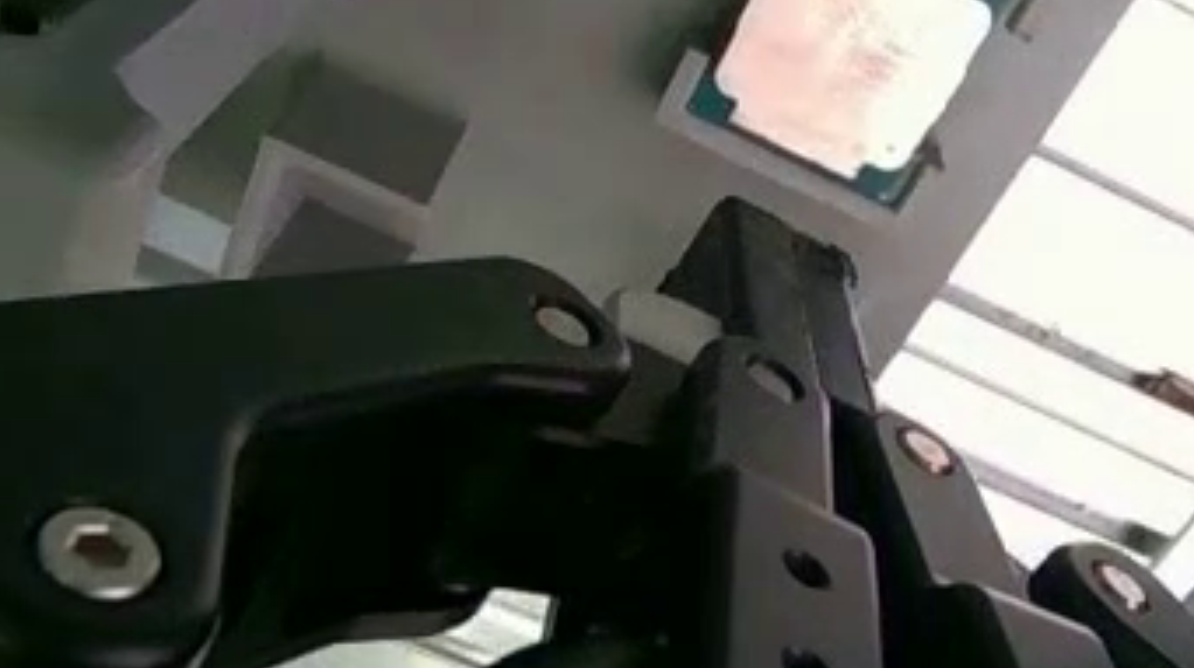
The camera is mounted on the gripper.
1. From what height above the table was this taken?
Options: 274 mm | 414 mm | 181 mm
274 mm
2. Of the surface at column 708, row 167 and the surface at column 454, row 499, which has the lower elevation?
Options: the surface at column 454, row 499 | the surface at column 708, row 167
the surface at column 708, row 167
